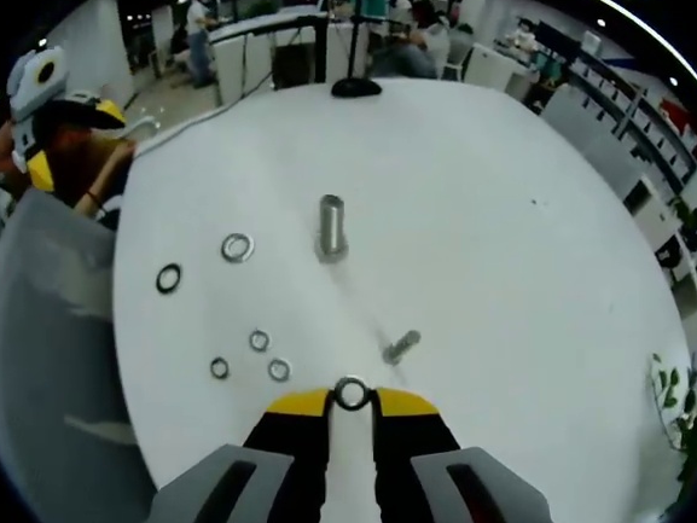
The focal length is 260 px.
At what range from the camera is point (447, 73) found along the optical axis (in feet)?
5.596

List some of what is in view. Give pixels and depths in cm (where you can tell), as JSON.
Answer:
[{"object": "small washer", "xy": [352, 395]}, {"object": "large upright bolt", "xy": [331, 227], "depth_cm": 20.4}]

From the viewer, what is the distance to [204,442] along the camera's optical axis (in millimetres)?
143

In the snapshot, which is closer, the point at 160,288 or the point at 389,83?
the point at 160,288

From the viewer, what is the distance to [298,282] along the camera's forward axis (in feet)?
0.740

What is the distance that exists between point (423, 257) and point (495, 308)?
9.2cm

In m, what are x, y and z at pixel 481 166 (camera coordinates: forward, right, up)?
(0.355, 0.213, 0.156)

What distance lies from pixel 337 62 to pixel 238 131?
1904 millimetres

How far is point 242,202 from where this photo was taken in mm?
273

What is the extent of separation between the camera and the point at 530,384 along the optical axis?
184 mm

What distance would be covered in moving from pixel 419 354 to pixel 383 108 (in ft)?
1.440

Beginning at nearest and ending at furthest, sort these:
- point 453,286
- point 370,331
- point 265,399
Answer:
point 265,399
point 370,331
point 453,286

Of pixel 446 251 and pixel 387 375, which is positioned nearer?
pixel 387 375

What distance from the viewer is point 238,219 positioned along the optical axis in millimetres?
259

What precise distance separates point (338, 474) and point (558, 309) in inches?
11.60

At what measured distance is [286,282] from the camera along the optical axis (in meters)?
0.225

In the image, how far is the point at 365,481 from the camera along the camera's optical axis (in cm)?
14.0

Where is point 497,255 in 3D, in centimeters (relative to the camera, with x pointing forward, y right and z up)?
(26.1, 17.1, 0.9)
